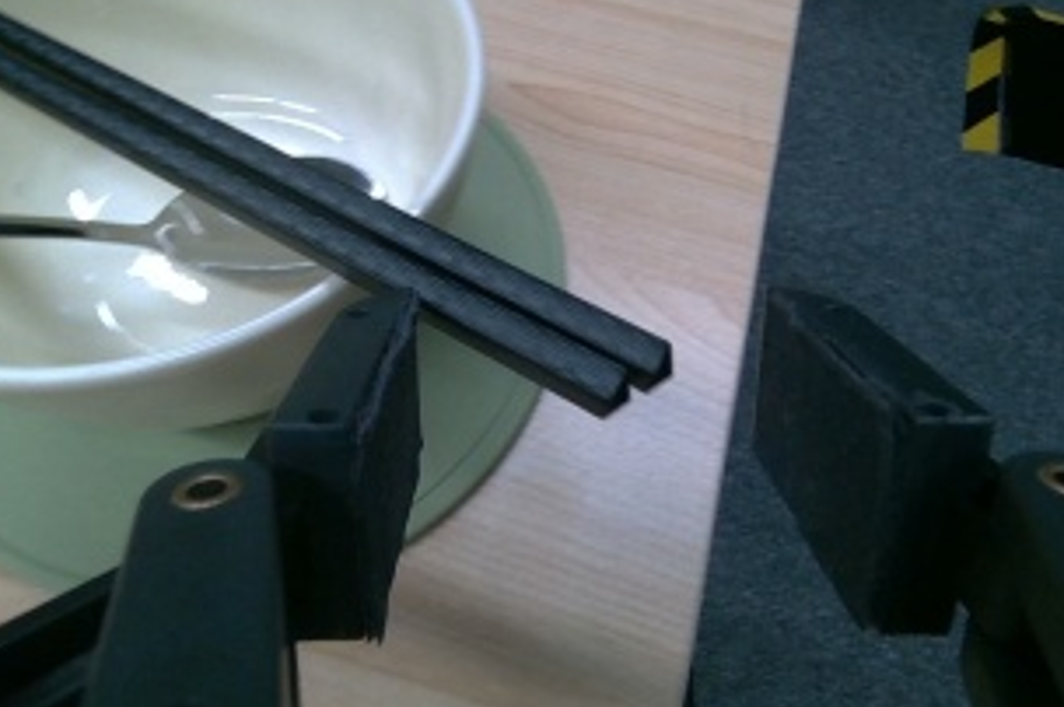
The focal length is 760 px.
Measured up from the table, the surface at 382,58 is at 4.2 cm.
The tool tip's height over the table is 6.8 cm.
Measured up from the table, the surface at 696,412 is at 0.0 cm.
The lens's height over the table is 16.7 cm.
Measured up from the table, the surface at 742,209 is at 0.0 cm.
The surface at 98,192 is 2.0 cm above the table.
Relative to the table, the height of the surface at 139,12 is 4.4 cm.
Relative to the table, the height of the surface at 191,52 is 3.3 cm.
